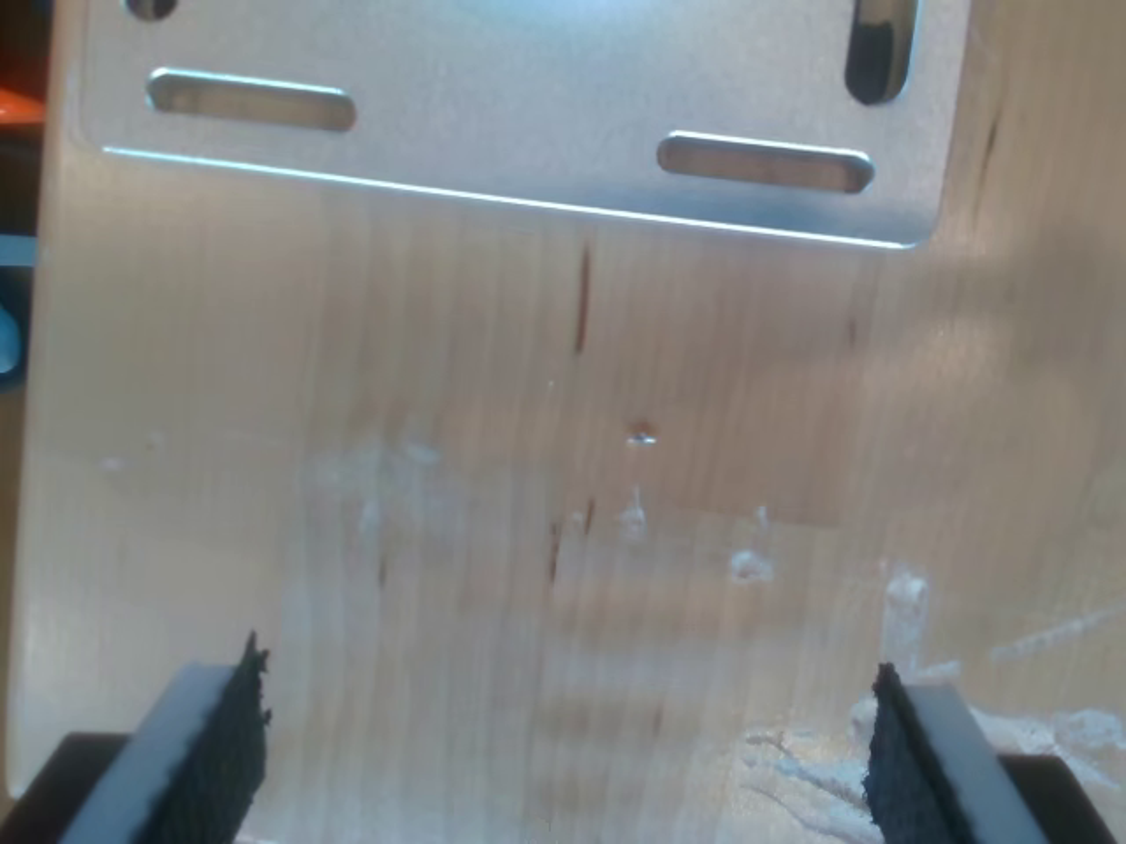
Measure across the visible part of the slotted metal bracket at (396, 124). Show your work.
Real size ~ 12.9 cm
Edges: (78, 124), (952, 124)
Size in the image = 952 - 78 = 874 px
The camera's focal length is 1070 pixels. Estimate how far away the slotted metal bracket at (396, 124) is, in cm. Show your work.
Distance from the camera = focal length * real size / size in the image = 1070 * 12.9 / 874 = 15.8 cm
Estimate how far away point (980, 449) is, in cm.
16.7
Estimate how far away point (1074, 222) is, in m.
0.162
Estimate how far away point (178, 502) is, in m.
0.174
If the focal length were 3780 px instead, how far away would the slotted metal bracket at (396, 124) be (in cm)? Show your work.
Distance from the camera = focal length * real size / size in the image = 3780 * 12.9 / 874 = 55.8 cm
